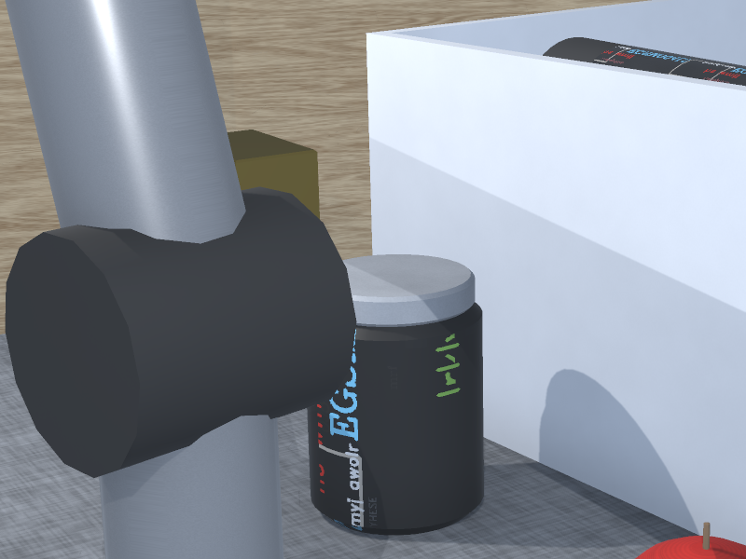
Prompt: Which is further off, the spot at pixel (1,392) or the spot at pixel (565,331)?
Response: spot at pixel (1,392)

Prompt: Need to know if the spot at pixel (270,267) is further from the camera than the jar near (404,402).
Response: Nope

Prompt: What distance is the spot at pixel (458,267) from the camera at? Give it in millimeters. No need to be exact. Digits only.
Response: 805

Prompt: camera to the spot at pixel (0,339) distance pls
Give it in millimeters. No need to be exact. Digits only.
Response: 1117

